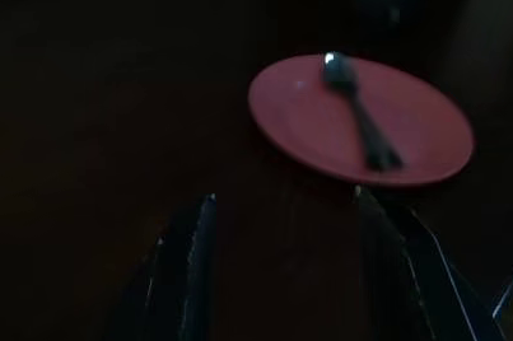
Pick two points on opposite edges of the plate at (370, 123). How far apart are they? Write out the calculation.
True span ≈ 20.9 cm
Endpoints: (250, 91), (471, 151)
Span in pixels = sqrt((471 - 250)^2 + (151 - 91)^2) = 229 px
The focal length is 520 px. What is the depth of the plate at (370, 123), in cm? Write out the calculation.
Depth = focal length * true span / span in pixels = 520 * 20.9 / 229 = 47.5 cm
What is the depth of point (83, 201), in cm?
38.2
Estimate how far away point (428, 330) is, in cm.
7.0
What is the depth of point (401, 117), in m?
0.524
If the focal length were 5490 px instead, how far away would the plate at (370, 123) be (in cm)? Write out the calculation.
Depth = focal length * true span / span in pixels = 5490 * 20.9 / 229 = 501.1 cm
